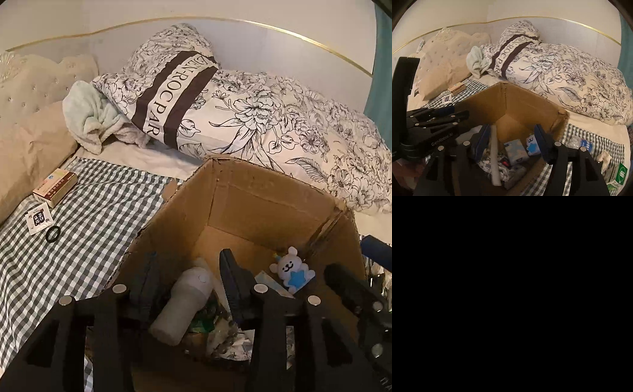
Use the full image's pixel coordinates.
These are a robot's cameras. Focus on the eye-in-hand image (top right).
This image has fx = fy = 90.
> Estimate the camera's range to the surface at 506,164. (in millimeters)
210 mm
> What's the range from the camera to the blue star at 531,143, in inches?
9.4 in
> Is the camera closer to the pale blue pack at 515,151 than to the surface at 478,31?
yes
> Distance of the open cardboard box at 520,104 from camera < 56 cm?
yes
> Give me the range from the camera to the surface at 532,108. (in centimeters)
26.4 cm
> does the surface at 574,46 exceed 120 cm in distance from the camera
no
